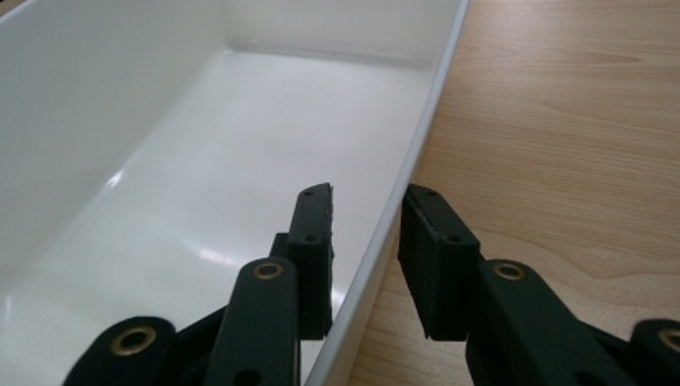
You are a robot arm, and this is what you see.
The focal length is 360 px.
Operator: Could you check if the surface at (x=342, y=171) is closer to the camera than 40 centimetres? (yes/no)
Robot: yes
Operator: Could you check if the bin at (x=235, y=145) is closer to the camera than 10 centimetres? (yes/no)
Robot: no
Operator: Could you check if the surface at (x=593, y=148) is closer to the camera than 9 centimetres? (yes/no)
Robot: no
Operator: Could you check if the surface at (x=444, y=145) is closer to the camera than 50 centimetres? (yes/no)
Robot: yes
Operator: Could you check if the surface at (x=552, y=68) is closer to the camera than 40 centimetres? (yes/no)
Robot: yes
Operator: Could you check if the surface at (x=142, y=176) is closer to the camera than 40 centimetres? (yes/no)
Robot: yes
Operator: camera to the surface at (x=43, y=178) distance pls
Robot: Around 19.1 centimetres.
